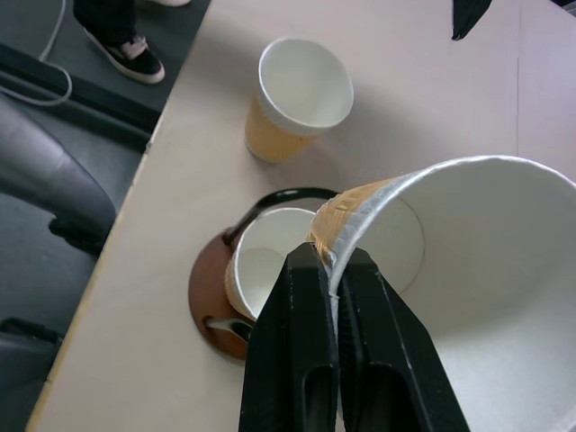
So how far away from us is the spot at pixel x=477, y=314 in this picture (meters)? 0.122
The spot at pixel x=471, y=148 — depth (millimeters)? 419
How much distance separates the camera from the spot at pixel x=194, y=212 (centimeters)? 29.1
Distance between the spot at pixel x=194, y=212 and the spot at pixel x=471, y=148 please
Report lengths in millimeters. 332
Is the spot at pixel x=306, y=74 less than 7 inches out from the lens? no
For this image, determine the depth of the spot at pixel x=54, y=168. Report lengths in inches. 16.9
